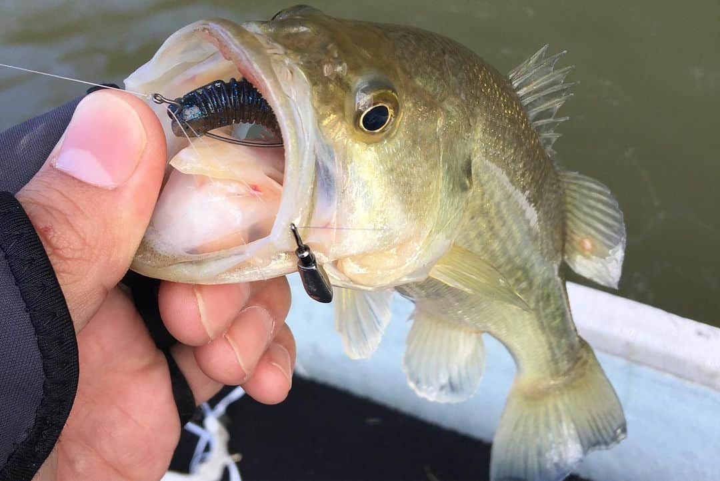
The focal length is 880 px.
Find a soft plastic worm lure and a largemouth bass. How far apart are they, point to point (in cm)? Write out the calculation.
Soft plastic worm lure: pixel (221, 110), depth ≈ 23.7 cm
Largemouth bass: pixel (403, 210), depth ≈ 27.2 cm
Gap in the image plane ≈ 5.7 cm
Depth gap = 27.2 - 23.7 = 3.5 cm
Straight-line distance = √(gap in the image plane² + depth gap²) = √(5.7² + 3.5²) = 6.7 cm
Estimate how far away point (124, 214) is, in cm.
24.5
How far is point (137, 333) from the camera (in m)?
0.32
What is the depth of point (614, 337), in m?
0.39
